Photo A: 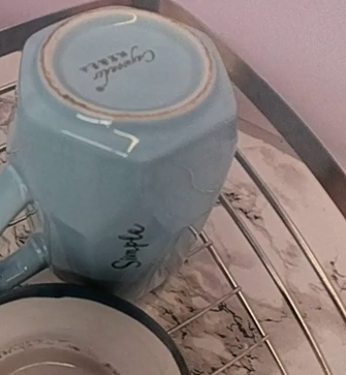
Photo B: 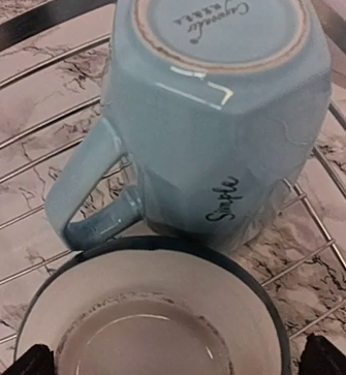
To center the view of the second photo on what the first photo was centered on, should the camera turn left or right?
right

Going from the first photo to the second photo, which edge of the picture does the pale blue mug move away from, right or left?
left

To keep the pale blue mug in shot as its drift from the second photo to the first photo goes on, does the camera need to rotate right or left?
left

